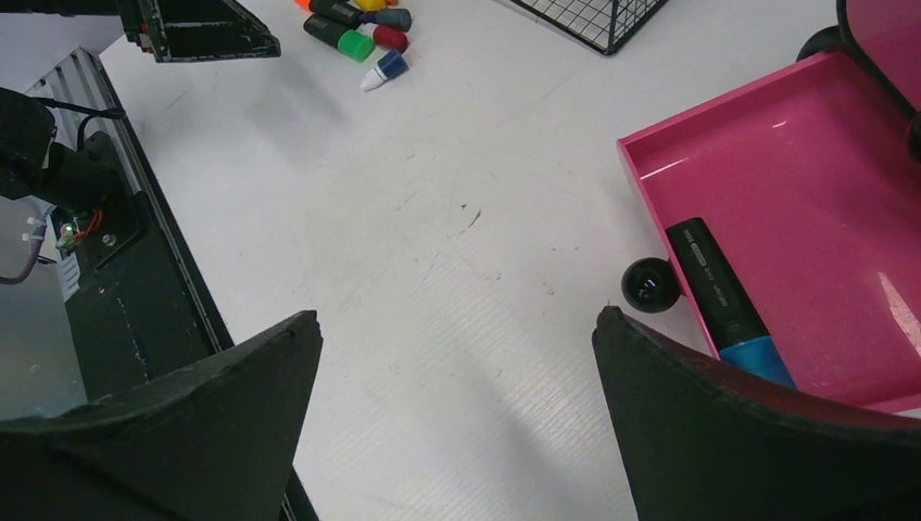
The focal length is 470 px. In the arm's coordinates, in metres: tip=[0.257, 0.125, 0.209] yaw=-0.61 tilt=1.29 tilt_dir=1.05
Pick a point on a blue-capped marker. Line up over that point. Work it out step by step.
Blue-capped marker: at (391, 65)
Spot straight below the gripper: (543, 394)
Gap right in the image ≈ -0.126 m
Gap up in the image ≈ 0.316 m
Image right, in the arm's axes = (cos(yaw), sin(yaw)) = (cos(-0.61), sin(-0.61)) = (0.820, -0.573)
Image up, in the arm's axes = (-sin(yaw), cos(yaw)) = (0.573, 0.820)
Move = gap right × image right + gap up × image up = -0.126 × (0.820, -0.573) + 0.316 × (0.573, 0.820) = (0.078, 0.331) m
New position = tip + move = (0.257, 0.125) + (0.078, 0.331) = (0.335, 0.456) m
Distance to move = √(0.078² + 0.331²) = 0.340 m
Lined up before moving (within 0.02 m)? 0.340 ≥ 0.02, so no
